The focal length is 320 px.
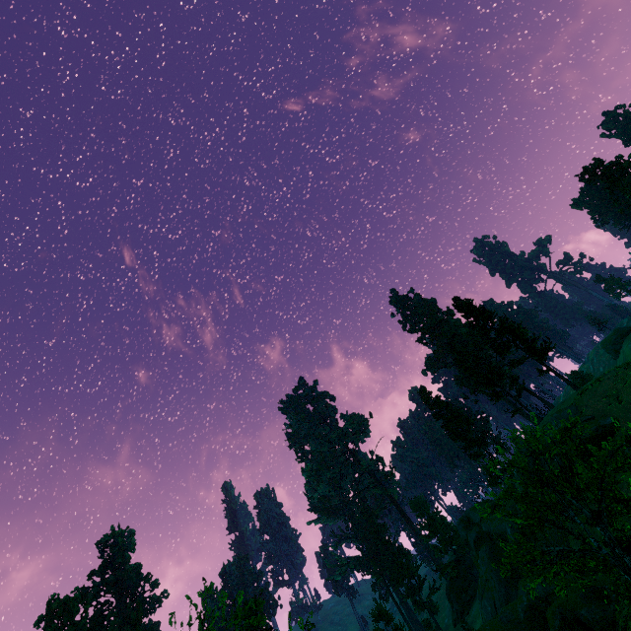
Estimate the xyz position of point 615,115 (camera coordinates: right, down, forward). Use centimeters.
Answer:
(7238, -4813, 7606)

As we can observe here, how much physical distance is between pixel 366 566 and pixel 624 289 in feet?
282

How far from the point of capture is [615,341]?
63.0m

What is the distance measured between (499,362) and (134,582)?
302 feet

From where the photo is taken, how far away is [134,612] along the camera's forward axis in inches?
2499

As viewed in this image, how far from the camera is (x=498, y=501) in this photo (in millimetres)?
14094

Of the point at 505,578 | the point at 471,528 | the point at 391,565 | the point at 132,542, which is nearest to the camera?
the point at 505,578

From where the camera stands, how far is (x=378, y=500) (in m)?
77.4

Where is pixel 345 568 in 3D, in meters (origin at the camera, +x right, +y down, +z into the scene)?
(6.93, 58.26, 72.69)

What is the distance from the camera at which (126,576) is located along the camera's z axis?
69.8m

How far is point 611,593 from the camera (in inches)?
790

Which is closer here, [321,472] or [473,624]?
[473,624]

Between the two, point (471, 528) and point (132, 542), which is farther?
point (132, 542)

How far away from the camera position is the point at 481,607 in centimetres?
3322

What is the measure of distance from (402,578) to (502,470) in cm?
2926

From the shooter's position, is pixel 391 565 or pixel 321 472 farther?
pixel 321 472

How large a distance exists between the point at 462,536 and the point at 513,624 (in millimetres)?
15416

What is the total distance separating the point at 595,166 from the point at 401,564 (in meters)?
75.5

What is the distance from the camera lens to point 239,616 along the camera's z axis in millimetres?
19297

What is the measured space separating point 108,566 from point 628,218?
139 metres

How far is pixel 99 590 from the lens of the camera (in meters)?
67.3

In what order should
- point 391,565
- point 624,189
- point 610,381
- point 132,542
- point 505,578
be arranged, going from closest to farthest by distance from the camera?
point 610,381
point 505,578
point 624,189
point 391,565
point 132,542

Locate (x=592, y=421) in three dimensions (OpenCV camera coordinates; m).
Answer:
(22.68, 8.69, 25.88)
